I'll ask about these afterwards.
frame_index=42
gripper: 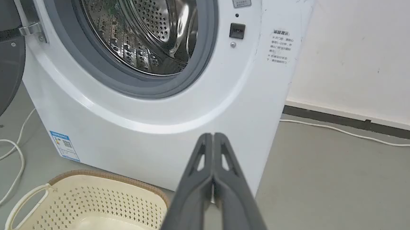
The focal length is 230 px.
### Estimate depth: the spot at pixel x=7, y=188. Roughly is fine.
69 cm

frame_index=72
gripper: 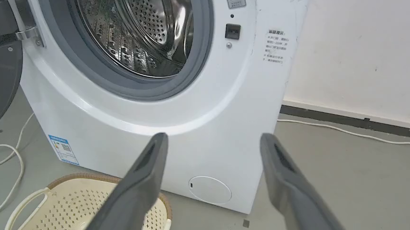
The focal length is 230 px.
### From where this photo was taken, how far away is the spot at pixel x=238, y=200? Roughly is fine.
59 cm

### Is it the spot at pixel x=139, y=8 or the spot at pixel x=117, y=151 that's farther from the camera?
the spot at pixel x=139, y=8

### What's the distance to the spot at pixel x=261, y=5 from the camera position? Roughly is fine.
35 cm

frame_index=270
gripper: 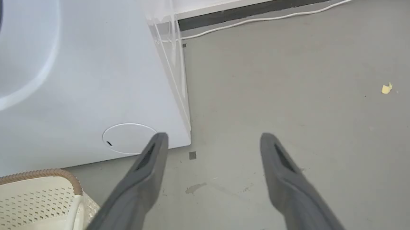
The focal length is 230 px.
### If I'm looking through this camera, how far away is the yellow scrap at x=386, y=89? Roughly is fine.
61 cm

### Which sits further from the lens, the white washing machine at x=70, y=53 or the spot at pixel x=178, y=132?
the spot at pixel x=178, y=132

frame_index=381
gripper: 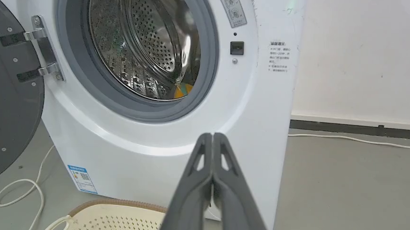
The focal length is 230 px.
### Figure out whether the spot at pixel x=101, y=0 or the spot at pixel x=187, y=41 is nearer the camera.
the spot at pixel x=101, y=0

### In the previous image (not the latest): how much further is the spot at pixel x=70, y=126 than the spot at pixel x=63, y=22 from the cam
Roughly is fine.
13 cm

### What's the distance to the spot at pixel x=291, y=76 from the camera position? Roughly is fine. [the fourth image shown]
40 cm

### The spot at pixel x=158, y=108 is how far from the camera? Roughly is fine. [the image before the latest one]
45 cm

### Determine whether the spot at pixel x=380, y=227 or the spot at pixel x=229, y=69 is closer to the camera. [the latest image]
the spot at pixel x=229, y=69

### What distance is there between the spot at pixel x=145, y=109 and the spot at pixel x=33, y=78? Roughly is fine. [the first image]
30 cm

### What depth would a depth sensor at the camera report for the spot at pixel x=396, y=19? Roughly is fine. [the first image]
75 cm

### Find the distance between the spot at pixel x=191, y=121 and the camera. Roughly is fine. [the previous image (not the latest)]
64 cm

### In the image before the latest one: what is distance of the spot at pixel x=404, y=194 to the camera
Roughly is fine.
43 cm

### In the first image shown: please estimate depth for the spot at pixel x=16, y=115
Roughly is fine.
98 cm

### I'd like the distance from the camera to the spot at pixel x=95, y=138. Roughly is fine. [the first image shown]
64 cm

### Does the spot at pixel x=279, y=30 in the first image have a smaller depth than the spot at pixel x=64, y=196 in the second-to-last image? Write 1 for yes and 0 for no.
1

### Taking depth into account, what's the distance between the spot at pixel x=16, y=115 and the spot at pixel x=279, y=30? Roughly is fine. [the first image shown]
109 cm

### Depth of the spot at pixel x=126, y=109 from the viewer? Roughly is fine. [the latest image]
57 cm

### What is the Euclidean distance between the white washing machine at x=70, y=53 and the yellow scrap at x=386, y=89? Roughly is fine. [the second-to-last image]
72 cm

